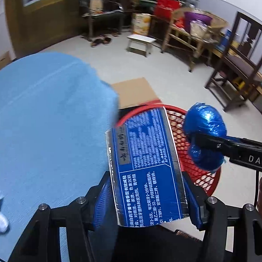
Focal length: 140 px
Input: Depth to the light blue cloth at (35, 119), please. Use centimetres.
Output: 22.5 cm
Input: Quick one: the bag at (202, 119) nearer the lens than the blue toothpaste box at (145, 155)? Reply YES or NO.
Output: NO
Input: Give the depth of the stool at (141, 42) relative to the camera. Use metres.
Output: 1.341 m
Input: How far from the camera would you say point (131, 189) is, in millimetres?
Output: 99 mm
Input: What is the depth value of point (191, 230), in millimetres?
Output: 581 mm
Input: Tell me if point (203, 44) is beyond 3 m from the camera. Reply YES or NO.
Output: NO
